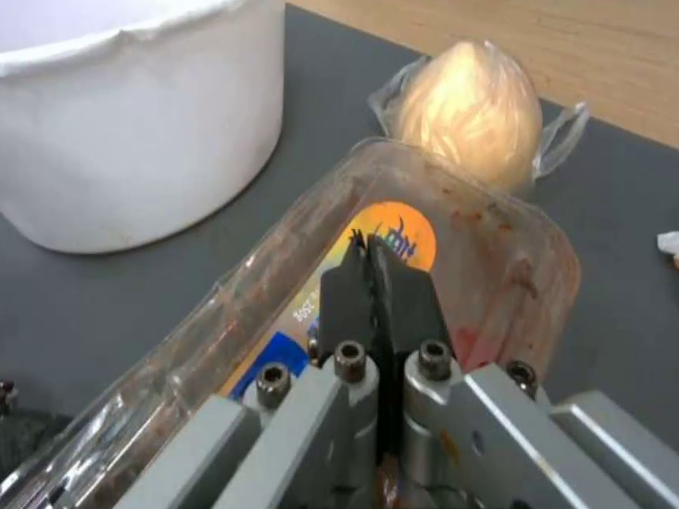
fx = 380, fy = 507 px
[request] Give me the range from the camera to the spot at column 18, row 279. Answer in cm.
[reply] 22.3 centimeters
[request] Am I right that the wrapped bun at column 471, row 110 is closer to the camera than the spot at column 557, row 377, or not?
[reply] no
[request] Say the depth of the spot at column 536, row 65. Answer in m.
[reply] 0.330 meters
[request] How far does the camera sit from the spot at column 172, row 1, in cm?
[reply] 32.9 centimeters
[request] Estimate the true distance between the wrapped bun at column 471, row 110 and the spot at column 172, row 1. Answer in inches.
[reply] 10.7 inches
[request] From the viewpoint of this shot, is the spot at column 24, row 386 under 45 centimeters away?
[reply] yes
